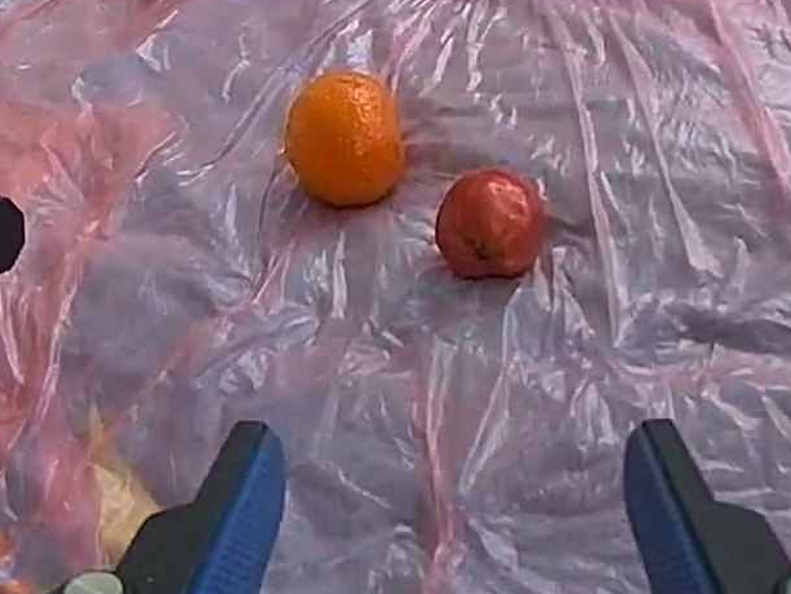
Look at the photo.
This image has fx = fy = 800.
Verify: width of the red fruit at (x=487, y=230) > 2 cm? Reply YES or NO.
YES
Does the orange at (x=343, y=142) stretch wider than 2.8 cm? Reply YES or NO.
YES
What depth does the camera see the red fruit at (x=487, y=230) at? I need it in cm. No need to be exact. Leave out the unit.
23
